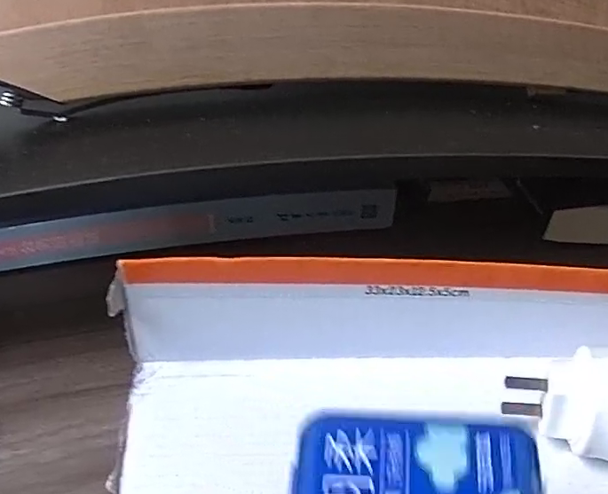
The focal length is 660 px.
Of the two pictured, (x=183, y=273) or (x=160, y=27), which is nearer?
(x=183, y=273)

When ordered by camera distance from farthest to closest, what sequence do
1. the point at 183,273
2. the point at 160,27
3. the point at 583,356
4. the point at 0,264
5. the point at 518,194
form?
1. the point at 518,194
2. the point at 0,264
3. the point at 160,27
4. the point at 183,273
5. the point at 583,356

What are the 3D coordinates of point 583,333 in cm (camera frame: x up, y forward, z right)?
(-3.3, 25.3, 11.4)

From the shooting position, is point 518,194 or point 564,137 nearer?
point 564,137

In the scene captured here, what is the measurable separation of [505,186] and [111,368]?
0.235 metres

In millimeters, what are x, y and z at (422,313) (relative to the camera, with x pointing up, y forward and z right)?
(-25, 251, 45)

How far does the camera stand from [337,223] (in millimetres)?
339

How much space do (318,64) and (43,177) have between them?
12.5cm

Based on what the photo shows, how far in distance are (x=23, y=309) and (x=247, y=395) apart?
0.403 feet

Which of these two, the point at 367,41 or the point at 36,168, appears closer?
the point at 36,168

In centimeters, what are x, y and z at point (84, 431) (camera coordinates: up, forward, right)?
(-6.6, 23.7, -8.6)

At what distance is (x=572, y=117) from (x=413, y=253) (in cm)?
10.5

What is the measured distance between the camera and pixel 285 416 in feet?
0.786

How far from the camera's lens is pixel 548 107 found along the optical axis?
1.009 feet

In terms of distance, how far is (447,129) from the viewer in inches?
10.89

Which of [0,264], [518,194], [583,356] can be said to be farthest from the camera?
[518,194]

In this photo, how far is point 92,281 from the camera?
0.307m

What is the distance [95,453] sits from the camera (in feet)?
0.749

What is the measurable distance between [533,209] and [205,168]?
0.198 meters

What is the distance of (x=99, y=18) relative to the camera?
0.852ft

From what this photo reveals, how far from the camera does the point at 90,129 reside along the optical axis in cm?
26.7

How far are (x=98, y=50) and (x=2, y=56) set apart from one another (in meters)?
0.043

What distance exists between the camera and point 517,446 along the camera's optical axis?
135 mm
